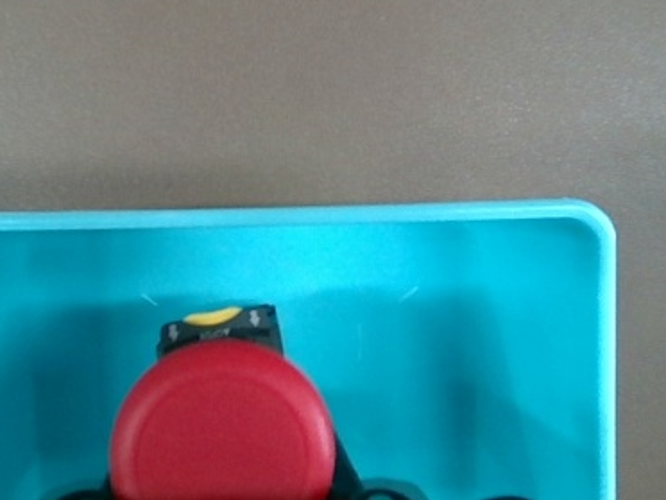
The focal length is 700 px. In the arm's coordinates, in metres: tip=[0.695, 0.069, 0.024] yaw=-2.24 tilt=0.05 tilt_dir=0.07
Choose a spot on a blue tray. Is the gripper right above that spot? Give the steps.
Blue tray: pixel (491, 289)
Spot straight below the gripper: (237, 451)
Offset right in the image ≈ 0.065 m
Offset up in the image ≈ 0.034 m
Image right, in the arm's axes = (cos(yaw), sin(yaw)) = (cos(-2.24), sin(-2.24)) = (-0.620, -0.784)
Image up, in the arm's axes = (-sin(yaw), cos(yaw)) = (0.784, -0.620)
Move = offset right * image right + offset up * image up = 0.065 * (-0.620, -0.784) + 0.034 * (0.784, -0.620) = (-0.014, -0.072) m
Target = tip + move = (0.695, 0.069) + (-0.014, -0.072) = (0.681, -0.003) m
Distance to move = sqrt((-0.014)^2 + (-0.072)^2) = 0.073 m
Lined up (within 0.02 m)? 0.073 >= 0.02, so no
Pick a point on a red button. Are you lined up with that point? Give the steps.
Red button: pixel (221, 466)
Spot straight below the gripper: (237, 451)
Offset right in the image ≈ 0.003 m
Offset up in the image ≈ 0.017 m, after correcting for the viewing angle (in raw pixels, the point is below the landing spot)
Image right, in the arm's axes = (cos(yaw), sin(yaw)) = (cos(-2.24), sin(-2.24)) = (-0.620, -0.784)
Image up, in the arm's axes = (-sin(yaw), cos(yaw)) = (0.784, -0.620)
Move = offset right * image right + offset up * image up = 0.003 * (-0.620, -0.784) + 0.017 * (0.784, -0.620) = (0.011, -0.013) m
Target = tip + move = (0.695, 0.069) + (0.011, -0.013) = (0.706, 0.056) m
Distance to move = sqrt(0.011^2 + (-0.013)^2) = 0.017 m
Lined up (within 0.02 m)? 0.017 < 0.02, so yes
